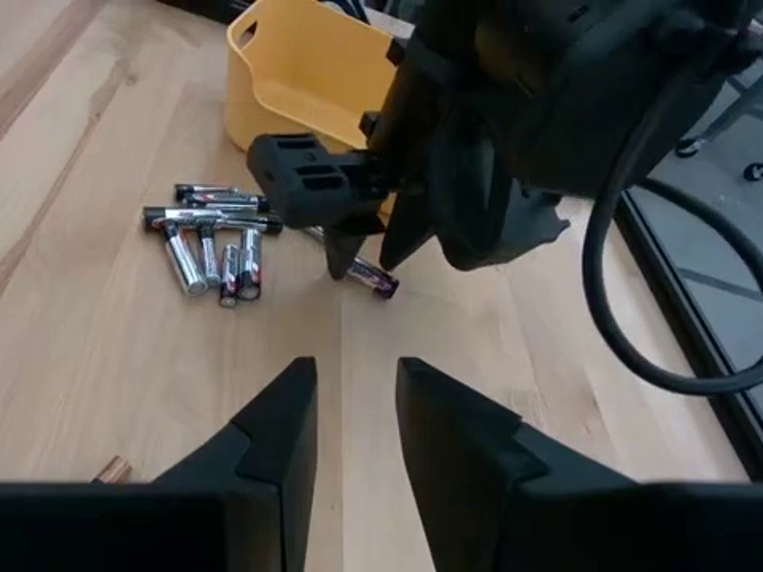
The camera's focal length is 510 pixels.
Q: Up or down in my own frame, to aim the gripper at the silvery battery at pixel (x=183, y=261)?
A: down
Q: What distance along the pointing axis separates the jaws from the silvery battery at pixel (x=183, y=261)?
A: 19.5 centimetres
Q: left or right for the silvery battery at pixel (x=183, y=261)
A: left
